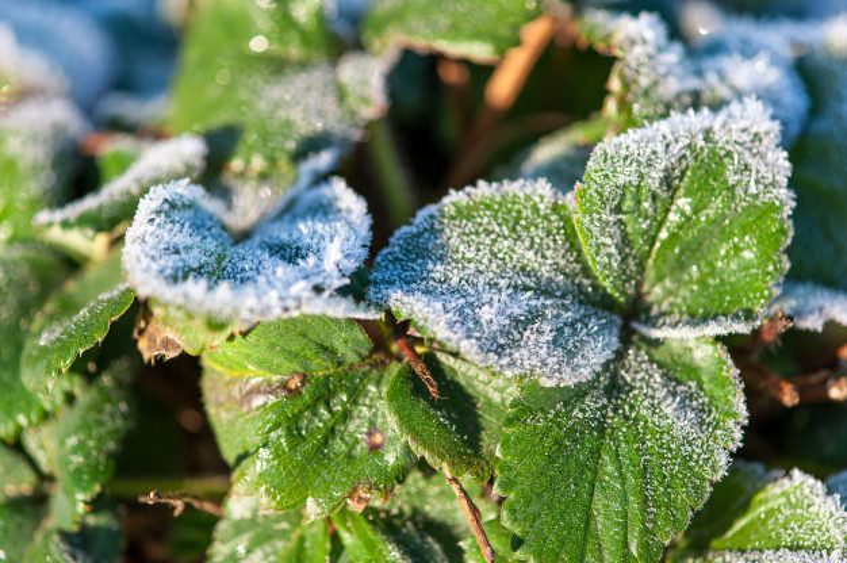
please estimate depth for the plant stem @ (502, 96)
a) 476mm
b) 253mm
b
